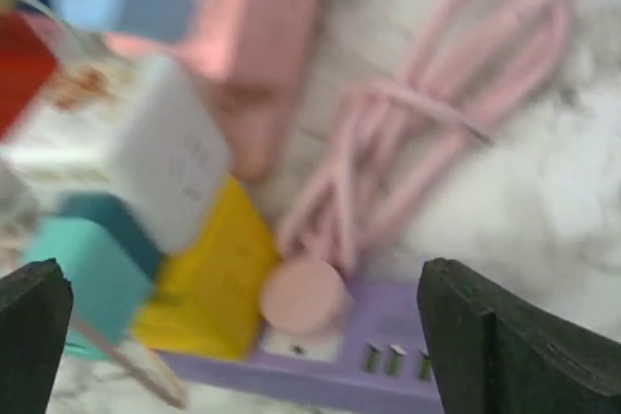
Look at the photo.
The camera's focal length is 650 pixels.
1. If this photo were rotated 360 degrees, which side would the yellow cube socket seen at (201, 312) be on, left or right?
left
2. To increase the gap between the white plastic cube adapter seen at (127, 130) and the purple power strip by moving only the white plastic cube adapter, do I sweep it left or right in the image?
left
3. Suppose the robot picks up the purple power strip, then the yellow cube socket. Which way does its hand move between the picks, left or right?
left
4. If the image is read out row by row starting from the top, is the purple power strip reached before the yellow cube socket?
no
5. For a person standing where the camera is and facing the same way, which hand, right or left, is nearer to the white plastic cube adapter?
left
